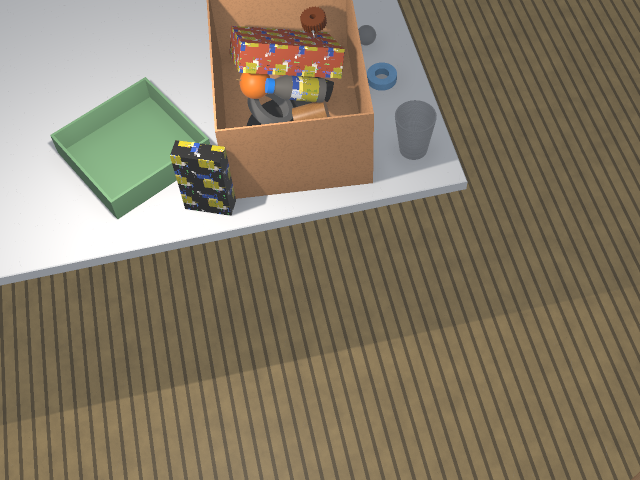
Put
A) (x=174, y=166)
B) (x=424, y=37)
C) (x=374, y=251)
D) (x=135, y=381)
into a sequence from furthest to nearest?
(x=424, y=37), (x=374, y=251), (x=135, y=381), (x=174, y=166)

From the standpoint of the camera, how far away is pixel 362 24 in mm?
2166

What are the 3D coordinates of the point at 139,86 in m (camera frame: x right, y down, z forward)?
(-0.396, -0.337, 2.021)

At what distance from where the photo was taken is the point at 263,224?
1875 mm

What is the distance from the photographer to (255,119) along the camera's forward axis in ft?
6.549

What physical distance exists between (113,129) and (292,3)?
1.569 ft

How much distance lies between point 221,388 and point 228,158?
0.802 m

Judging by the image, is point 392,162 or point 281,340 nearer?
point 392,162

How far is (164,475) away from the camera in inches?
88.99

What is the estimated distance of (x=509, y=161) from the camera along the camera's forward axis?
107.82 inches

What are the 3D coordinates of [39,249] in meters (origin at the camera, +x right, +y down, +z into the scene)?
(-0.566, 0.019, 1.859)

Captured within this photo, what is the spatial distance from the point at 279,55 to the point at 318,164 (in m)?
0.231

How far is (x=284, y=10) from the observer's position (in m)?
2.016

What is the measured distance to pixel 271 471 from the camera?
225.5cm

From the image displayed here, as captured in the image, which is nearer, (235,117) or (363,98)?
(363,98)

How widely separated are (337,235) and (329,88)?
69.8 centimetres

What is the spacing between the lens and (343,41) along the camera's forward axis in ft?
6.938
